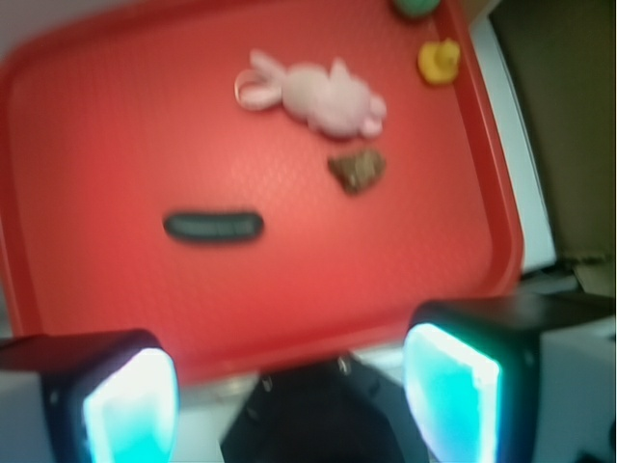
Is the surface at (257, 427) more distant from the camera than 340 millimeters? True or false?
false
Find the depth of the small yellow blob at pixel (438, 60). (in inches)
Around 9.5 inches.
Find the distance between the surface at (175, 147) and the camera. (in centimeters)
The camera is 25.2 centimeters from the surface at (175, 147).
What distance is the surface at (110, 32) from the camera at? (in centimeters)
Roughly 25.1 centimeters from the viewpoint.
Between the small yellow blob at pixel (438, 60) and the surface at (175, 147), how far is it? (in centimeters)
Best guess: 21.9 centimeters.
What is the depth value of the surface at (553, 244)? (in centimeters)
26.4 centimeters, roughly.
